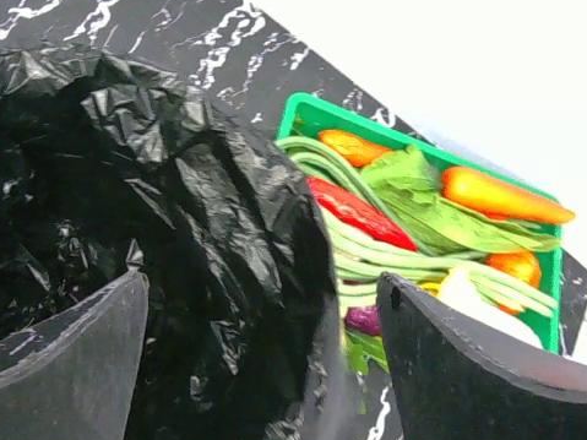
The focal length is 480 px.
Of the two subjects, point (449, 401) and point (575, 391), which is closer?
point (575, 391)

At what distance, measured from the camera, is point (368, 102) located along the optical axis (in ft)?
2.043

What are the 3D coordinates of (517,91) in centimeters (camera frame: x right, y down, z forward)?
(23.7, -13.6, 51.8)

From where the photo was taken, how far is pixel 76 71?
0.220m

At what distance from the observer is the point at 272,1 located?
1.925 ft

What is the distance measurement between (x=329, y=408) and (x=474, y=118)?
0.466 meters

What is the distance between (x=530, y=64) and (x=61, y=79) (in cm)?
44.3

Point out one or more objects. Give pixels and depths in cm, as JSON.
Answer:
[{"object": "tray", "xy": [297, 119], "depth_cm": 52.9}]

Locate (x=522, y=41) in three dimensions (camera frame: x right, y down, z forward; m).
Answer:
(0.220, -0.172, 0.471)

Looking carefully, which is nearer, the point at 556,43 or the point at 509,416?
the point at 509,416

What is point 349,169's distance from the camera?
52.3 cm

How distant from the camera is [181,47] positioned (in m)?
0.549

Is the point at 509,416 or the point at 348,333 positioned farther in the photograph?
the point at 348,333

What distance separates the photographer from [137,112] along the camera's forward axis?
239 millimetres

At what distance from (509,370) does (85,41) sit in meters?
0.551

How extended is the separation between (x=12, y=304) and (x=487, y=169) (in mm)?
534

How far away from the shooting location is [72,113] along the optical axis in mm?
234

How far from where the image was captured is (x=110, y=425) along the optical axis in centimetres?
11.1
